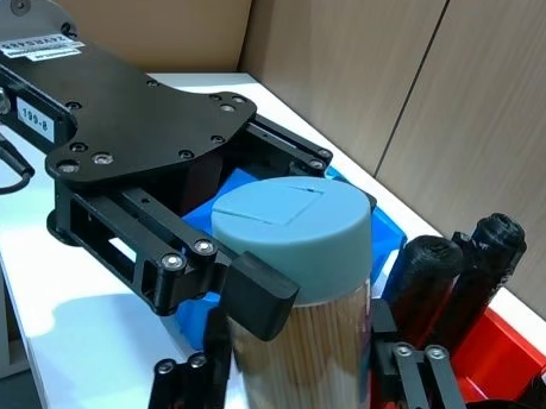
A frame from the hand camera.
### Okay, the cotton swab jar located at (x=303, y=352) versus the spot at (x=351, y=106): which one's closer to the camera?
Looks like the cotton swab jar located at (x=303, y=352).

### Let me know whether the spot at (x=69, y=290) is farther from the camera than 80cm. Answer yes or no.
no

